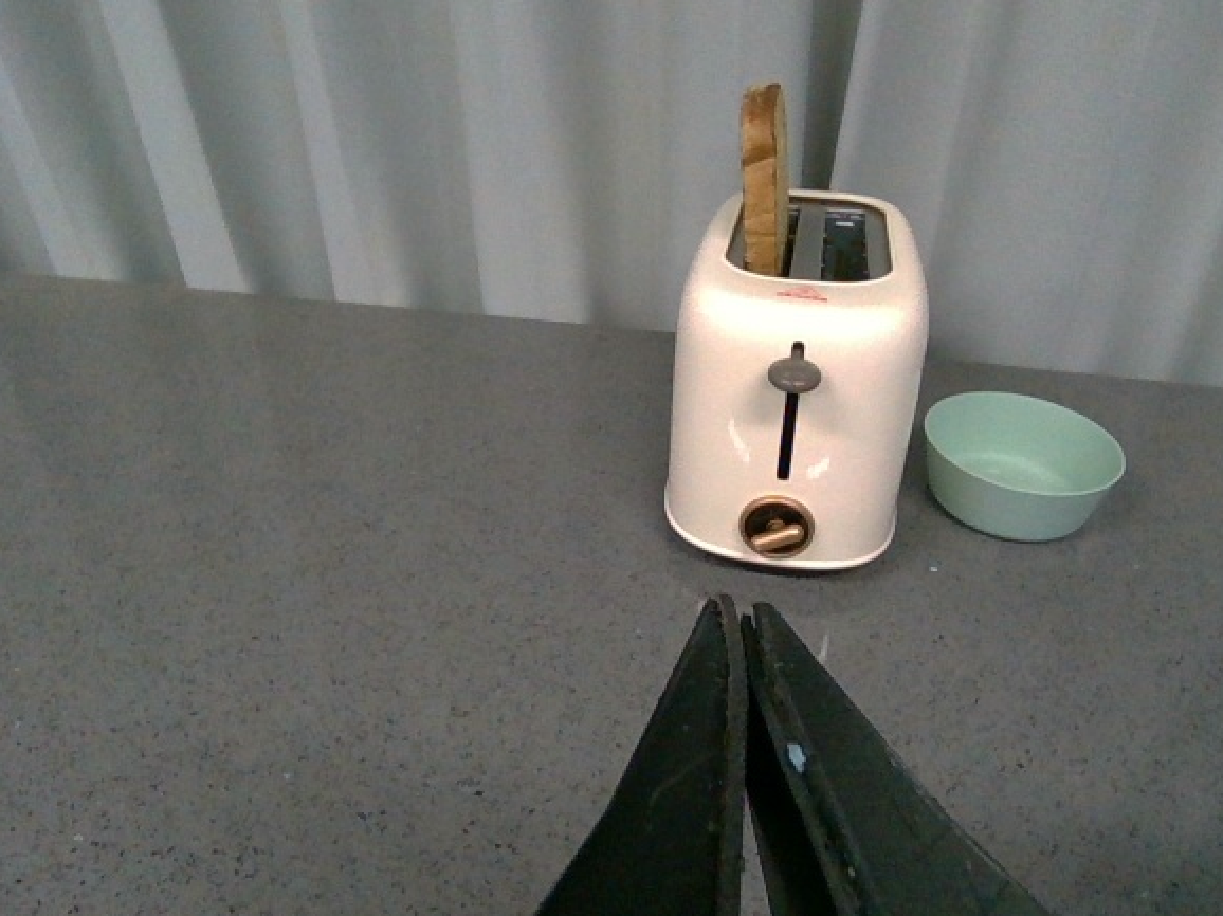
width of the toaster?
Just about 12.1 cm.
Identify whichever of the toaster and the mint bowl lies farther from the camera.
The more distant is the mint bowl.
